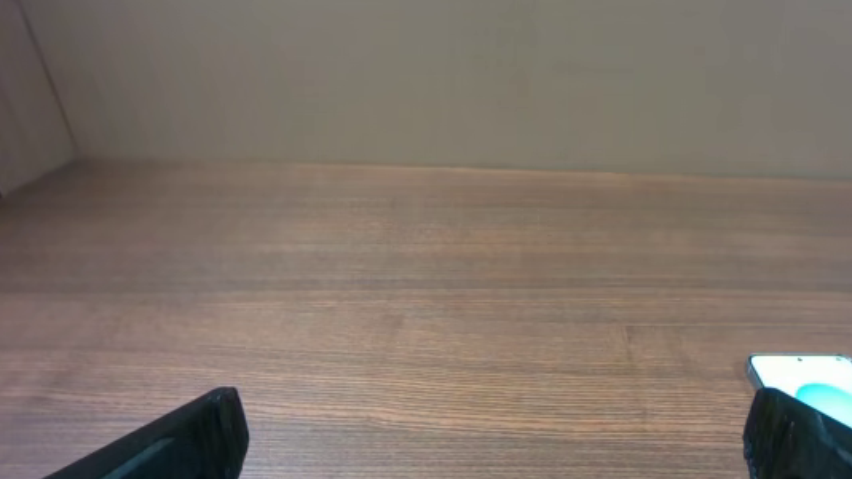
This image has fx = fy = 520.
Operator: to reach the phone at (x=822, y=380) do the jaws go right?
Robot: yes
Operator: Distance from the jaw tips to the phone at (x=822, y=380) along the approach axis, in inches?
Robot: 7.2 in
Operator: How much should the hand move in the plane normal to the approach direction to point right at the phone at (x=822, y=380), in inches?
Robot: right 8.1 in, down 6.2 in
